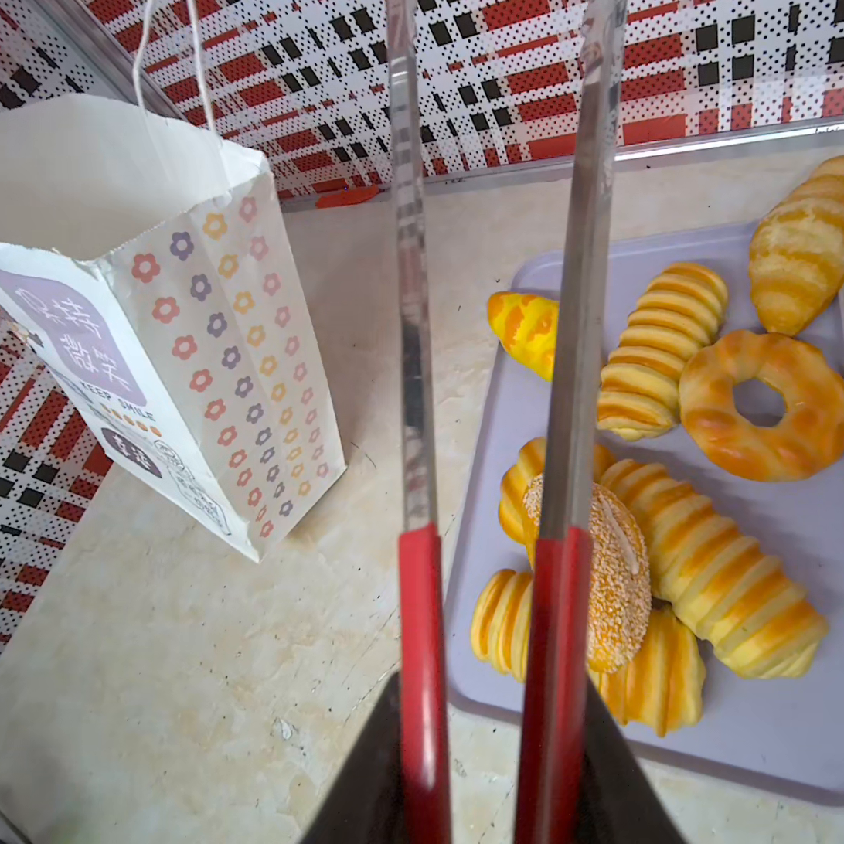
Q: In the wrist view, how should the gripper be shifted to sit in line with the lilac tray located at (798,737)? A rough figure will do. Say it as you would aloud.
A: right by one hundred seventy millimetres, down by one hundred eighty-five millimetres
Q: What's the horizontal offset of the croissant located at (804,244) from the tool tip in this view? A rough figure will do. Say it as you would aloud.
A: right by two hundred twenty-two millimetres
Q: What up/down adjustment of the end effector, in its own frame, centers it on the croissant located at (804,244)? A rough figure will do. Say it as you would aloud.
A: up by twenty-three millimetres
